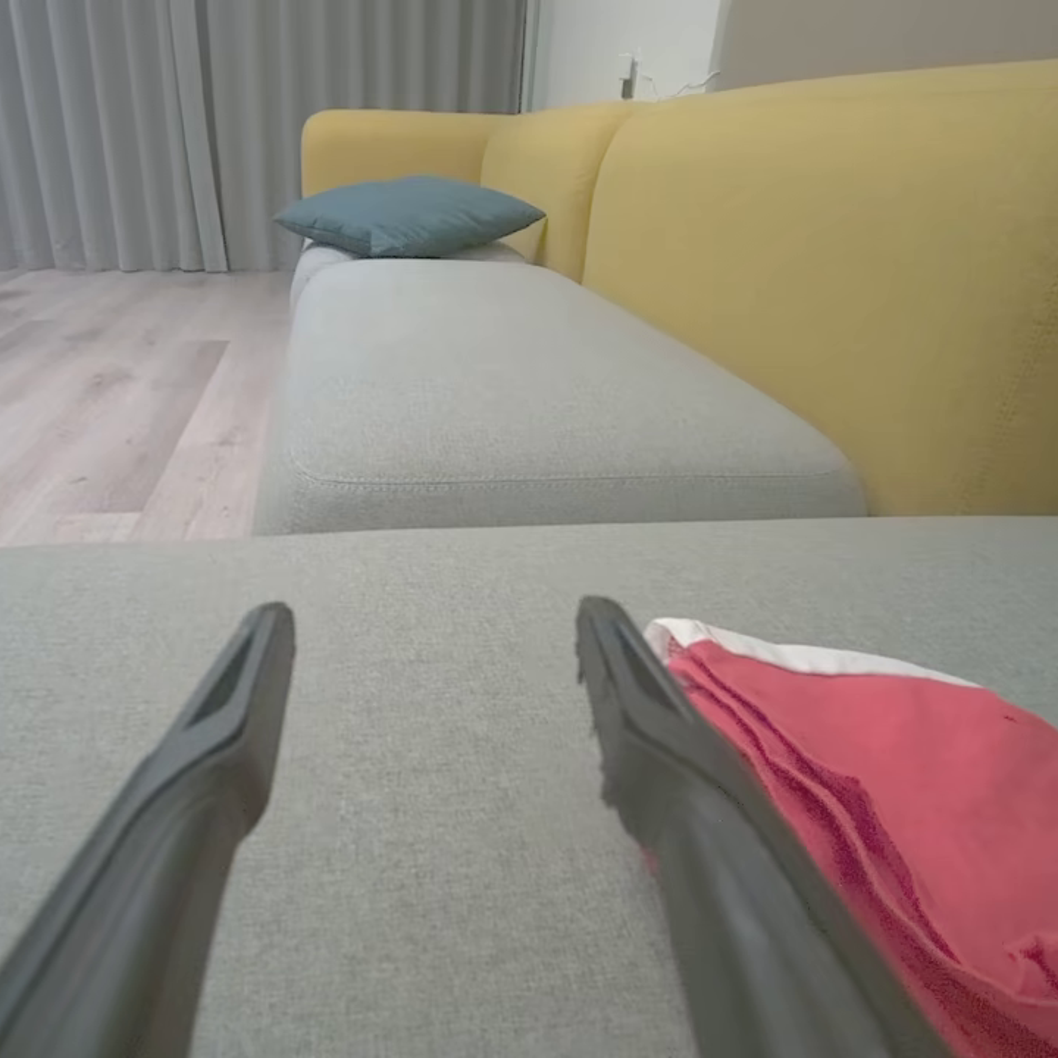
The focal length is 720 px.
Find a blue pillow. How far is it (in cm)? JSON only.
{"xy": [420, 215], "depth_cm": 156.4}
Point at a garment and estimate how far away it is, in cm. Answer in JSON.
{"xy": [942, 847], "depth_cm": 16.8}
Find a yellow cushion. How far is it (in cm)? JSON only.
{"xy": [1008, 259], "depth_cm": 55.2}
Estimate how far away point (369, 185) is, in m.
1.743
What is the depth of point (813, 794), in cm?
16.9
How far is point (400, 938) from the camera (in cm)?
20.4
